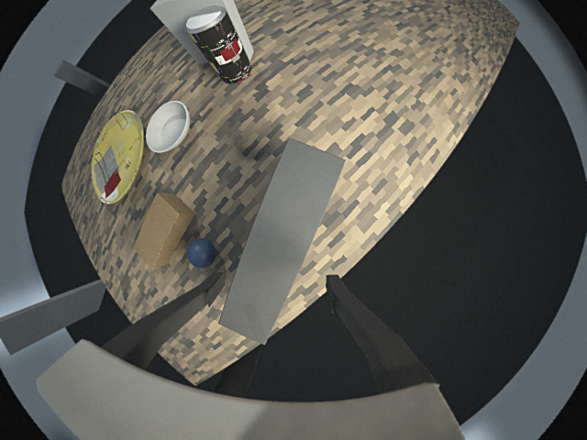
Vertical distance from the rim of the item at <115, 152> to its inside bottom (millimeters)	17 mm
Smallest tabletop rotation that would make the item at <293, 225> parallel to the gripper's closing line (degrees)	67°
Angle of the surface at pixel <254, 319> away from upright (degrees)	90°
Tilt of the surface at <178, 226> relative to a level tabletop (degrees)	89°
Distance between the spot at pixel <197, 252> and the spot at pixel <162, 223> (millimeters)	68 mm
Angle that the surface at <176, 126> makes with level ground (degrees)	0°
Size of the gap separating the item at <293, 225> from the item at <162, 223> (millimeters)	115 mm
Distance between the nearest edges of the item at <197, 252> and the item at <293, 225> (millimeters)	54 mm
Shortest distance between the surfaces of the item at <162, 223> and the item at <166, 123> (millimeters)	64 mm
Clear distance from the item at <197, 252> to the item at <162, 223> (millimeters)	28 mm
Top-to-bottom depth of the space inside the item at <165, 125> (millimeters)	24 mm
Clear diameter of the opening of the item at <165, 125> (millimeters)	83 mm
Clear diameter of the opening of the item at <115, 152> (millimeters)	181 mm
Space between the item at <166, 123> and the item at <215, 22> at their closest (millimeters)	69 mm
